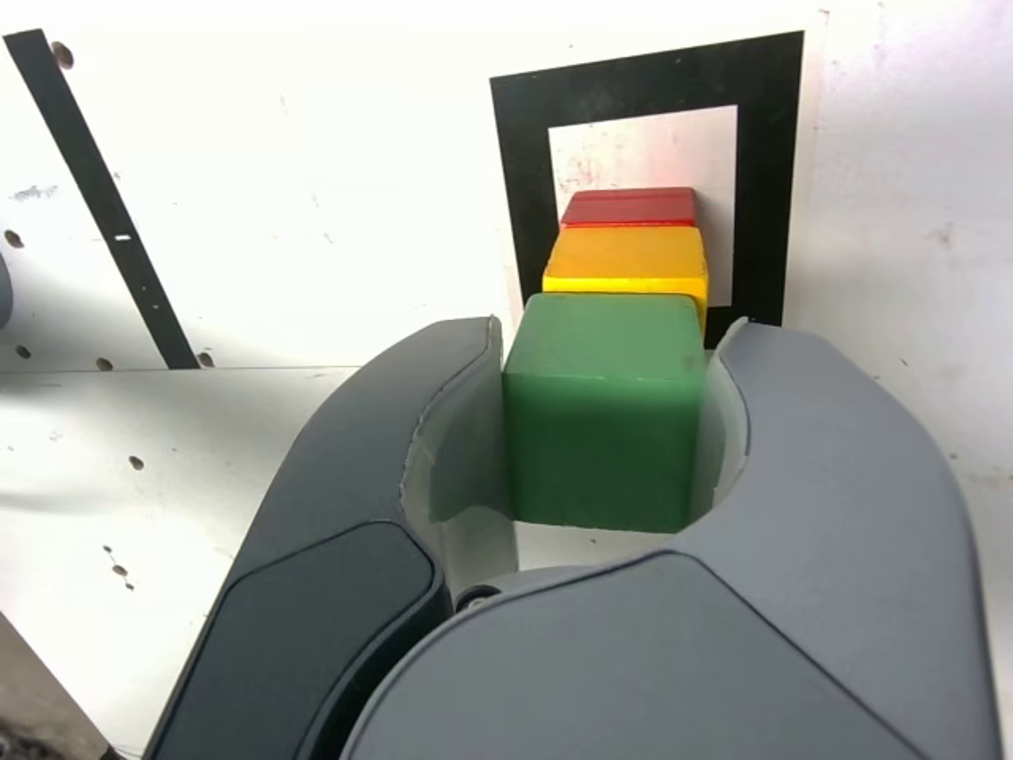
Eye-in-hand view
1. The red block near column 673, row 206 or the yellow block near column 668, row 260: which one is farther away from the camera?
The red block
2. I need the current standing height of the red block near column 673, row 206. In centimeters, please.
3.9 cm
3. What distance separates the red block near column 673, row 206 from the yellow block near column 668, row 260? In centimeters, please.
4.6 cm
